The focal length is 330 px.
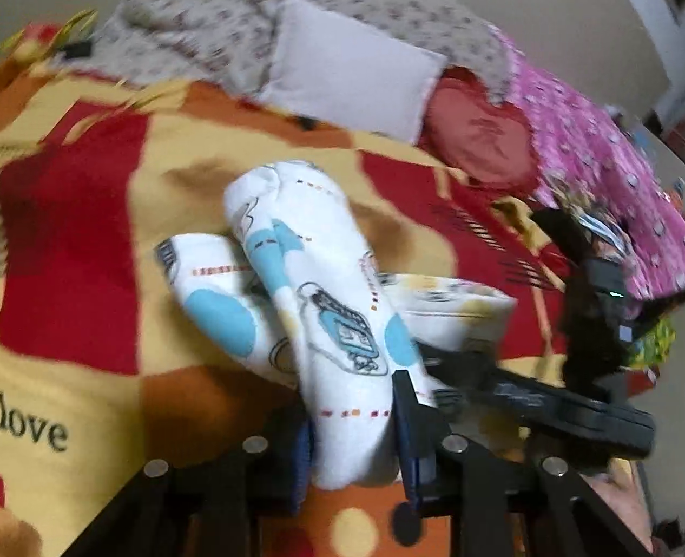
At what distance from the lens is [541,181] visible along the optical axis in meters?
0.857

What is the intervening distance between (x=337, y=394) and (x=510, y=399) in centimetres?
8.9

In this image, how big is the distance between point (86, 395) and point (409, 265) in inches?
9.57

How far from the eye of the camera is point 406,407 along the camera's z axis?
9.2cm

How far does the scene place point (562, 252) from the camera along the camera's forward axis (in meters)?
0.640

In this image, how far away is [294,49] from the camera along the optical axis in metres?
0.545

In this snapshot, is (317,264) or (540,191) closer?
(317,264)

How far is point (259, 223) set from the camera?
116 mm

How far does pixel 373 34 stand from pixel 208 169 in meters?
0.594

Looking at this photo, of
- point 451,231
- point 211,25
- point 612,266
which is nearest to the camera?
point 612,266

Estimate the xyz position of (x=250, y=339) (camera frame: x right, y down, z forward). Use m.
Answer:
(-0.034, 0.022, 0.117)

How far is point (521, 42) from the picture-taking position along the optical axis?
35.80 inches

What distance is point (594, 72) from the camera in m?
1.022

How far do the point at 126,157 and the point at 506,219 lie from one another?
29.76 inches

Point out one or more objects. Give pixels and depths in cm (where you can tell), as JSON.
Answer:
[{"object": "pink spotted cover", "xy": [607, 168], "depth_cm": 80.0}, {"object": "fleecy blanket", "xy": [61, 264]}, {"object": "small garment", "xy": [325, 309], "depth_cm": 10.8}, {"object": "round red cushion", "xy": [482, 141], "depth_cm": 74.1}, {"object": "plain white rectangular pillow", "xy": [353, 71], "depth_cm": 59.0}, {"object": "crumpled floral quilt", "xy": [206, 5]}]

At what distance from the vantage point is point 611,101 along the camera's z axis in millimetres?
1145

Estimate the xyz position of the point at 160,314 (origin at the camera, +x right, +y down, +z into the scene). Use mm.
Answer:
(-121, 23, 195)

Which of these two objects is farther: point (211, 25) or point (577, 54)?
point (577, 54)
